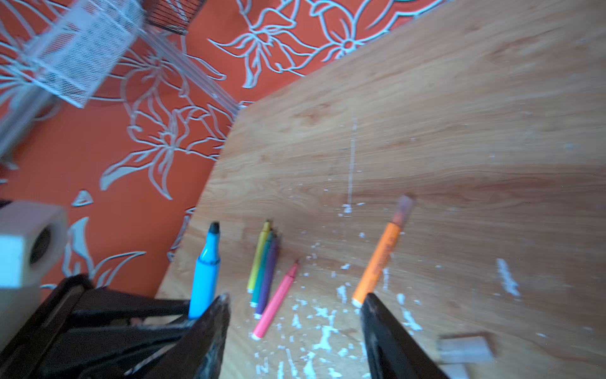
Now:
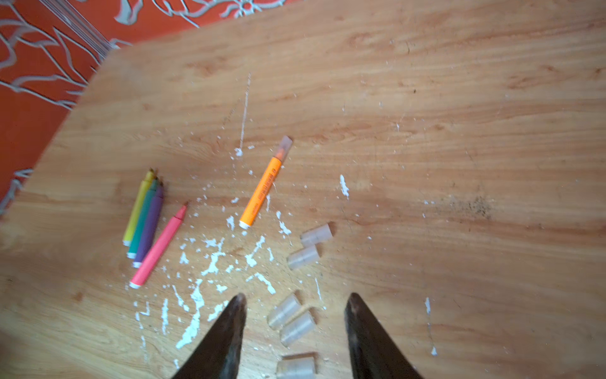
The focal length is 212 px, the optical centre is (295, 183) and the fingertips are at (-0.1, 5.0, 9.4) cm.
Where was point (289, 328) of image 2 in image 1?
out of view
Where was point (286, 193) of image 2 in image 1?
[409, 270]
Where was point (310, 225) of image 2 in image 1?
[452, 327]
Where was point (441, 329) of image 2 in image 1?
out of view
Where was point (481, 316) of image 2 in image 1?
out of view
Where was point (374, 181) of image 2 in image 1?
[573, 281]
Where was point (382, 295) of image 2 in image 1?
out of view
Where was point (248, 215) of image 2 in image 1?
[363, 292]
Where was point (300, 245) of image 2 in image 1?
[436, 354]
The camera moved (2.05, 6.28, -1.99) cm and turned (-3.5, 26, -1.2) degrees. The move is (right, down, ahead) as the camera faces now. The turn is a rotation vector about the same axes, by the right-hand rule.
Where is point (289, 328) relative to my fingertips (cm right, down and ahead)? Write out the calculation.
Same point in image 1: out of view, so can't triangulate
Estimated depth: about 21.5 cm
Right of the camera: about -0.6 cm
Down from the camera: about 13.8 cm
From the fingertips = (right, down, depth) - fingertips = (-0.6, 13.8, 21.5) - (-0.1, 5.0, 9.4) = (-0.5, 8.8, 12.1) cm
Between the fingers? no
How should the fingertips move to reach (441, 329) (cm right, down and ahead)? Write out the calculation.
Same point in image 1: out of view, so can't triangulate
Estimated depth: about 18.9 cm
Right of the camera: about 13.0 cm
Down from the camera: about 12.2 cm
From the fingertips = (right, down, depth) - fingertips = (13.0, 12.2, 18.9) - (-0.1, 5.0, 9.4) = (13.1, 7.2, 9.5) cm
Between the fingers? no
